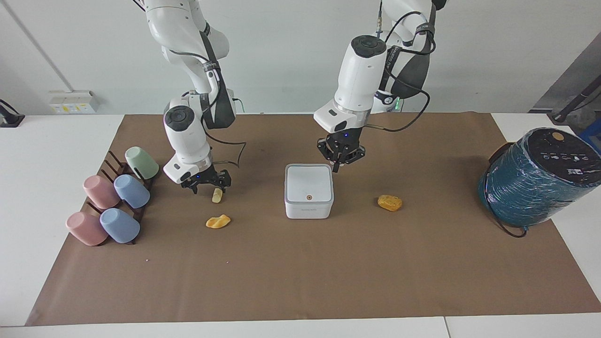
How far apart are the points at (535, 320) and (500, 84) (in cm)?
168.0
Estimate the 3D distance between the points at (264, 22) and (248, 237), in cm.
119.2
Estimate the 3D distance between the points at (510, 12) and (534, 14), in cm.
14.6
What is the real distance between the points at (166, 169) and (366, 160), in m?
0.697
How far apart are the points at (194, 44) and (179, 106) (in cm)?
17.8
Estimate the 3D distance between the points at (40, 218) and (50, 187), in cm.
12.0
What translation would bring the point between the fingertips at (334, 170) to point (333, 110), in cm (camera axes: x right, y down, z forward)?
-2.3, -13.3, -17.3
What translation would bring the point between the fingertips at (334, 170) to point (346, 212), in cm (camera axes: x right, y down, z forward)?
6.1, 14.2, 16.6
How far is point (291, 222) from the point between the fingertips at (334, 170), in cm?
25.3
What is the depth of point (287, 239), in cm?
91.3
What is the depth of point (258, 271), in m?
0.854
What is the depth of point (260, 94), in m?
1.944
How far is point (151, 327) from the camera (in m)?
0.764
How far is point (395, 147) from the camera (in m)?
1.135
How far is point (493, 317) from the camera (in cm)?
79.5
